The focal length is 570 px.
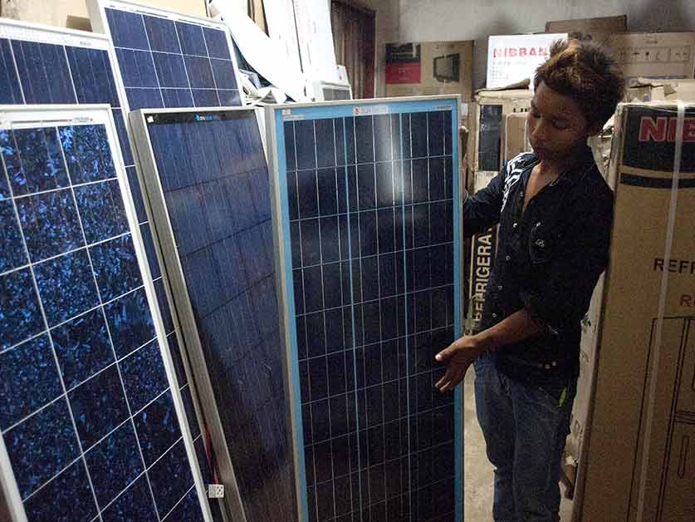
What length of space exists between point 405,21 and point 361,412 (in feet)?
18.8

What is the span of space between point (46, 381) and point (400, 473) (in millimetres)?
1200

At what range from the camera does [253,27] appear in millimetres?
2782

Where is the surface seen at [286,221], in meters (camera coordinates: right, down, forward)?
(-0.16, -0.11, 1.51)

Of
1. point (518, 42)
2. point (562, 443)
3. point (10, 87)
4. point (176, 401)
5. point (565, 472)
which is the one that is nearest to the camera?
point (10, 87)

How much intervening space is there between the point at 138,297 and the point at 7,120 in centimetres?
51

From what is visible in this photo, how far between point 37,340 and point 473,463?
96.2 inches

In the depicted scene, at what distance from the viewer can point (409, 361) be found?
1.84 meters

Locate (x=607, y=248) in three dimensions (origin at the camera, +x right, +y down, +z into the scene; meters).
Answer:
(0.74, -0.04, 1.71)

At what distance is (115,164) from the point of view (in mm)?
1419

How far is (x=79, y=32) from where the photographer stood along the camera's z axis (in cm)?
150

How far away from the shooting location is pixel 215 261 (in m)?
1.81

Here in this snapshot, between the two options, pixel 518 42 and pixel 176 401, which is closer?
pixel 176 401

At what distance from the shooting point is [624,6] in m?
6.01

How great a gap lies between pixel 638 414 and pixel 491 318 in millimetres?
520

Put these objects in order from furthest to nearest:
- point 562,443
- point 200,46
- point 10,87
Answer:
point 200,46 → point 562,443 → point 10,87

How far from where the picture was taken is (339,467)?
1771 mm

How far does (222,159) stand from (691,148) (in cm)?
138

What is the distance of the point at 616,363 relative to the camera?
71.4 inches

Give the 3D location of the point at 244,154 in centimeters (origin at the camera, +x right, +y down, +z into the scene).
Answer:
(-38, -39, 204)

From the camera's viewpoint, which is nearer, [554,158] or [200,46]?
[554,158]

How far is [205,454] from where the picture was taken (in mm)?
1748
